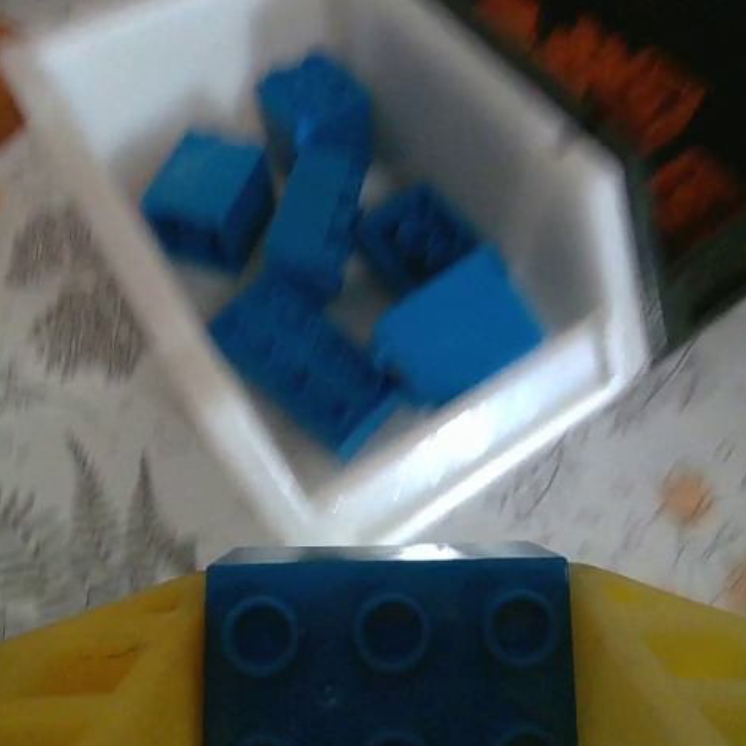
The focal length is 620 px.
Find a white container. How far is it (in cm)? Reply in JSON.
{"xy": [111, 87], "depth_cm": 20.1}
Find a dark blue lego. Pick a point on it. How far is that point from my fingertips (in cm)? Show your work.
Where the fingertips would meet: at (391, 600), depth ~ 9.4 cm
Dark blue lego: at (422, 650), depth ~ 7.8 cm
Forward = object depth - fingertip depth = 7.8 - 9.4 = -1.6 cm
Right of the fingertips ~ 0.4 cm
Down from the fingertips ~ 0.1 cm
Distance = sqrt(forward**2 + right**2 + down**2) = sqrt((-1.6)**2 + 0.4**2 + 0.1**2) = 1.7 cm
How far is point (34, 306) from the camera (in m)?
0.236
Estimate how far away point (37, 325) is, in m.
0.232
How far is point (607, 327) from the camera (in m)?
0.178
